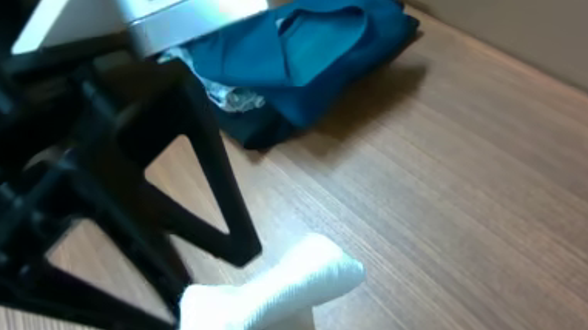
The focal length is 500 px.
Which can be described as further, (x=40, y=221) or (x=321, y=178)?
(x=321, y=178)

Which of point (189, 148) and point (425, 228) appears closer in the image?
point (425, 228)

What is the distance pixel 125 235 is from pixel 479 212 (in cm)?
38.4

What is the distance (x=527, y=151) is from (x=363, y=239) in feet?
0.55

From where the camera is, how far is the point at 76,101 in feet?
0.47

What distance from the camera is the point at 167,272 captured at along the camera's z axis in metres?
0.14

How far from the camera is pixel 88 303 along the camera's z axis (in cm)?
14.7

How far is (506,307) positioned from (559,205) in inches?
4.03

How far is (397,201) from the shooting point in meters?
0.48

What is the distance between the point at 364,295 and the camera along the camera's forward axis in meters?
0.43

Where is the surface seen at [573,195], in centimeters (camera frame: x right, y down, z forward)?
(23.0, 2.5, 44.2)

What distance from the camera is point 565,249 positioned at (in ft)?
1.36

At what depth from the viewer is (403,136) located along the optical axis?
52.4 centimetres

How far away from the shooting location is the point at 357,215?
1.577 feet

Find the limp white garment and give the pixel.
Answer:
(267,293)

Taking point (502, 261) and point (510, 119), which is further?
point (510, 119)

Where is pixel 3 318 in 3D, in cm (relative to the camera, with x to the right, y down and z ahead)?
(-31.4, 16.7, 50.8)

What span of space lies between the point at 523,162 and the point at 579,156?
0.142ft
